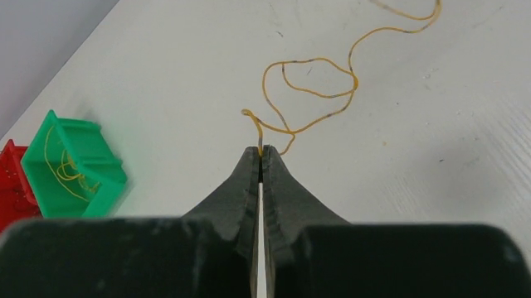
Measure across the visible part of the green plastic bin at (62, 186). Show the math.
True size ~ 14.2 cm
Opposite edges: (29, 183), (110, 149)
Size in the image = sqrt((110 - 29)**2 + (183 - 149)**2) = 88 px
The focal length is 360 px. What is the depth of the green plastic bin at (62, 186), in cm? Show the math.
Distance from the camera = focal length * true size / size in the image = 360 * 14.2 / 88 = 58.1 cm
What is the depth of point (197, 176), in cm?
50.5
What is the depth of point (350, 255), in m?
0.030
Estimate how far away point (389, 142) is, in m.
0.373
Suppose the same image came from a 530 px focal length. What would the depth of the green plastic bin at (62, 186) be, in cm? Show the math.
Distance from the camera = focal length * true size / size in the image = 530 * 14.2 / 88 = 85.5 cm
